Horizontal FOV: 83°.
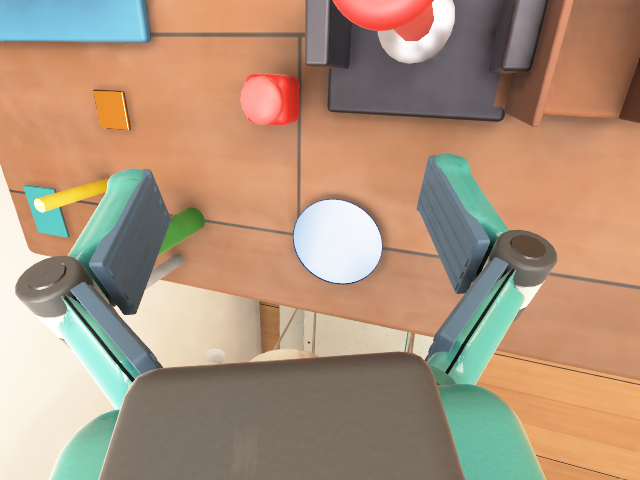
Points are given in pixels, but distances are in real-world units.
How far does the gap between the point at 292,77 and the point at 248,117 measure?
0.108 feet

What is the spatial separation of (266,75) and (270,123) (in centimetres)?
2.4

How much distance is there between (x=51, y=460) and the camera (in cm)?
60.8

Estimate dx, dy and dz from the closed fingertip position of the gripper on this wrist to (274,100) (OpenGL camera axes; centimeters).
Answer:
(-1.4, 5.2, -5.0)

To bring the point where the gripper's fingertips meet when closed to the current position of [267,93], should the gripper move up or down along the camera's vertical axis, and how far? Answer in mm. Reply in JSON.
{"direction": "up", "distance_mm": 55}

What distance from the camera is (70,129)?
0.961 feet

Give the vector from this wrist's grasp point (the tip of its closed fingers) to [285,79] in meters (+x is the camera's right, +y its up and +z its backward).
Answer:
(-0.008, 0.064, -0.054)

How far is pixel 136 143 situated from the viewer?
0.915ft

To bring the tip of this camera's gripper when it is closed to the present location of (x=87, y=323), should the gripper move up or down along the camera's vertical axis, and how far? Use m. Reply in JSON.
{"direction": "down", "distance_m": 0.038}

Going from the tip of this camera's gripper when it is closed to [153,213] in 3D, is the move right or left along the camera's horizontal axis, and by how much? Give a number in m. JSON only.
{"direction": "left", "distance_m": 0.047}

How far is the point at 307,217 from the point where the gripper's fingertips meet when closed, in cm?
12.0

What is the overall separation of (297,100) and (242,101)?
3.2 cm

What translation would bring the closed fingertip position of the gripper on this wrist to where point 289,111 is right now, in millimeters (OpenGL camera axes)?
(-7, 51, -61)

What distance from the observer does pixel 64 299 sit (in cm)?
8.5

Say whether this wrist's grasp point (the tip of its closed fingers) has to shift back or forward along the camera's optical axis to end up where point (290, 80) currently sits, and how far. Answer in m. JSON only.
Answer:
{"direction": "forward", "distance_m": 0.058}

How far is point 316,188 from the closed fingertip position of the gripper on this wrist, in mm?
116

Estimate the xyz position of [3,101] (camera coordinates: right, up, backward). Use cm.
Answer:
(-26.6, 11.6, -30.2)

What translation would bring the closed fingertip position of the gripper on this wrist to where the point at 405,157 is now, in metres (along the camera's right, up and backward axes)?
(0.063, 0.032, -0.089)

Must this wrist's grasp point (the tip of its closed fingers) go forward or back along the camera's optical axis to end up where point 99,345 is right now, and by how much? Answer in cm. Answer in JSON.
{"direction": "back", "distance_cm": 5.7}

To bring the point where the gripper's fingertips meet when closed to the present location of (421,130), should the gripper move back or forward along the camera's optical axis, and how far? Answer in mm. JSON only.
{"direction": "forward", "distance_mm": 80}
